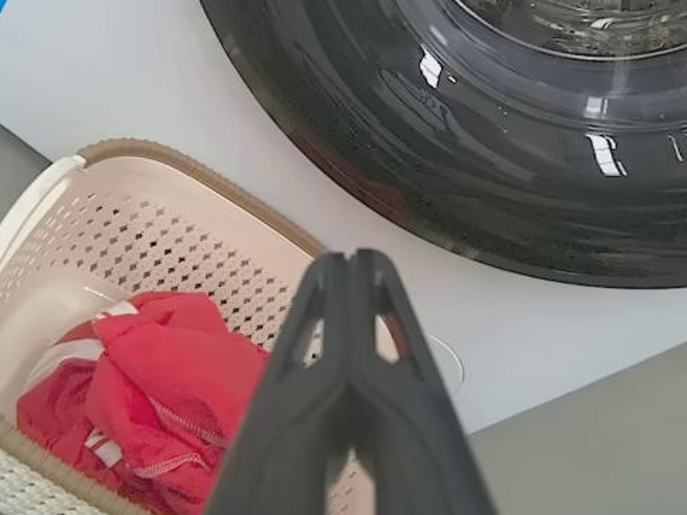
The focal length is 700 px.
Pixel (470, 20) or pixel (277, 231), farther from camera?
pixel (277, 231)
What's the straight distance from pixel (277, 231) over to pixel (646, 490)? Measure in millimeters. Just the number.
611
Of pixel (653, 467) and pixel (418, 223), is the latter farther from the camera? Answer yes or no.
No.
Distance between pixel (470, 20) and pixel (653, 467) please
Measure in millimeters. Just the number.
702
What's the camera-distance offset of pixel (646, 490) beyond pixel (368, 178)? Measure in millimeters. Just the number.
437
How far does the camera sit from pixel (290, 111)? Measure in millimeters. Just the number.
382
